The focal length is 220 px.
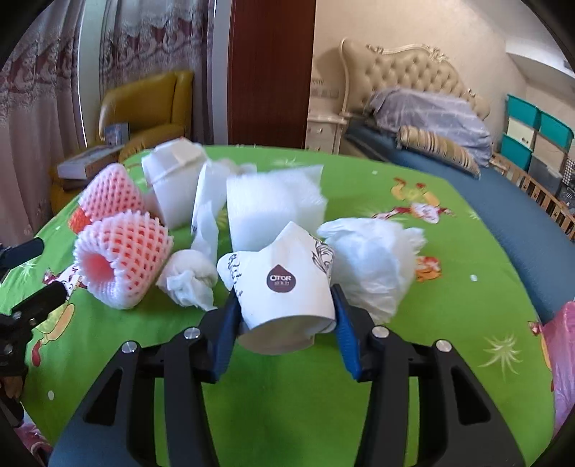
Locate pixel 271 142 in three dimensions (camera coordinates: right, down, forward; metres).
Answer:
(-0.055, -0.331, 0.734)

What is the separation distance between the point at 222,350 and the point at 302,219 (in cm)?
12.4

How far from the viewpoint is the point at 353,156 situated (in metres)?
1.607

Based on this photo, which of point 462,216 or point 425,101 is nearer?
point 462,216

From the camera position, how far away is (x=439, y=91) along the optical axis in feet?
4.783

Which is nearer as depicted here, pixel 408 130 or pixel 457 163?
pixel 457 163

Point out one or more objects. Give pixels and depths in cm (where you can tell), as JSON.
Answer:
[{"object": "tissue wad", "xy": [190, 276], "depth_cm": 14.6}, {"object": "crumpled white plastic bag", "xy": [373, 258], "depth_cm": 13.7}, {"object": "white paper container", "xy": [173, 179], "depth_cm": 20.5}, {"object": "crushed white paper cup", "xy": [284, 287], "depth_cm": 9.7}, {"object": "pink bag", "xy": [564, 359]}]

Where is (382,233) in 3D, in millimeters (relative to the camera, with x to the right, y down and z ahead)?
(66, -2, 142)

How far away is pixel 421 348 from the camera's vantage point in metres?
0.068

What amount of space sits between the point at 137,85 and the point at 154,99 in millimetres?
234

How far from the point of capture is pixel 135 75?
3.820 ft

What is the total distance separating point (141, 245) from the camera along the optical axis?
139mm

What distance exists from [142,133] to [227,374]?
1.449 meters

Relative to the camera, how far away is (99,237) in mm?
117

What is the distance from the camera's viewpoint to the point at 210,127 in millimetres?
1480

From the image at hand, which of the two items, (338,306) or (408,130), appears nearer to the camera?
(338,306)

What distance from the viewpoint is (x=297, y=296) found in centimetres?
9.4

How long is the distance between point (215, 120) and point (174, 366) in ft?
5.330
